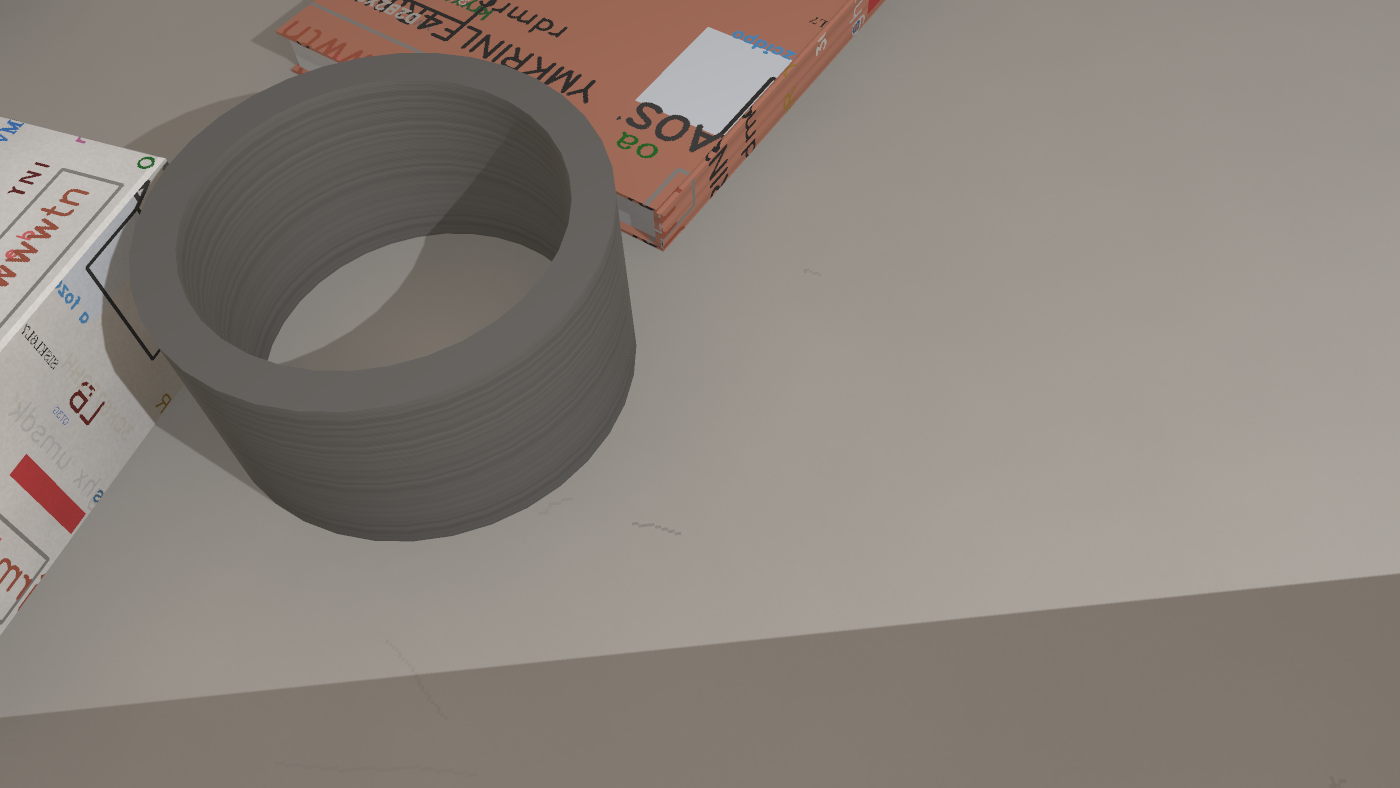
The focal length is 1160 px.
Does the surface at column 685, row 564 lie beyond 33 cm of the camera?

no

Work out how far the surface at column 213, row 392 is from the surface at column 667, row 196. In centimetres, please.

11 cm

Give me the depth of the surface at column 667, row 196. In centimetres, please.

27 cm

